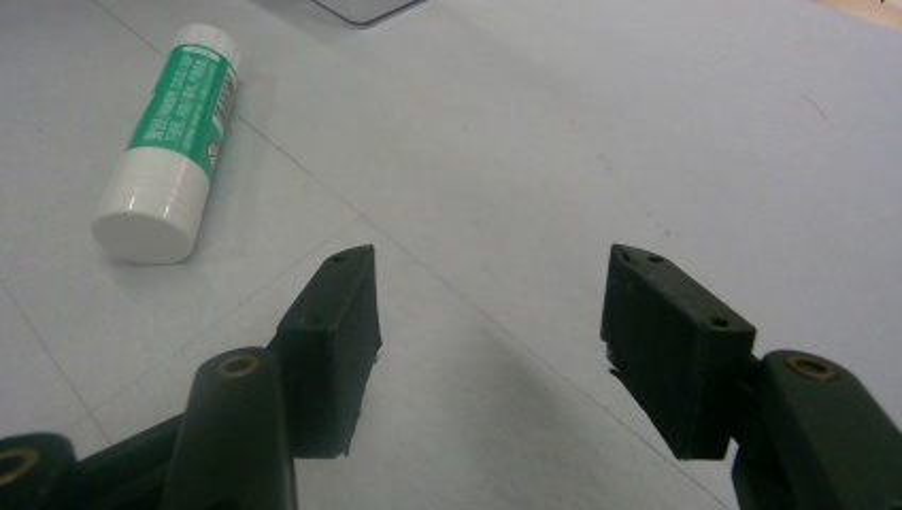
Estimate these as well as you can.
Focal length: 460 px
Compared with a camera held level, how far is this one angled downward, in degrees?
about 56 deg

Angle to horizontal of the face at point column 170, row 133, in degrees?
about 20 deg

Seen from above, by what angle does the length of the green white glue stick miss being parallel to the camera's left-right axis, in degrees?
about 89 deg

